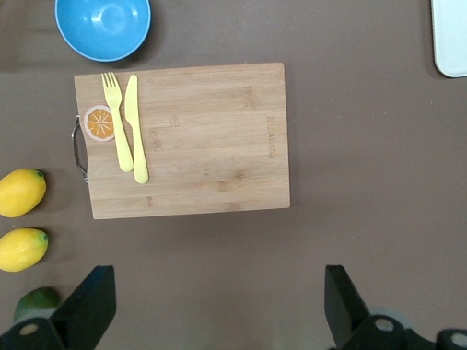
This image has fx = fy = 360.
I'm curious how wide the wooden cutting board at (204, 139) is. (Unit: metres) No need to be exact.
roughly 0.32 m

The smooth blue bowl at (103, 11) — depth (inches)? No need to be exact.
roughly 21 in

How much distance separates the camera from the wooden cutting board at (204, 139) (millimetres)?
roughly 570 mm

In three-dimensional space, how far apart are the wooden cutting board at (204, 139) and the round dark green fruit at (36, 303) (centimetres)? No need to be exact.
roughly 39 cm

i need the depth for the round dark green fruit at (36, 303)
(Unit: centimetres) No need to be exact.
roughly 58 cm

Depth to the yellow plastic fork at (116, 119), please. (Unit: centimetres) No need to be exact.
roughly 56 cm

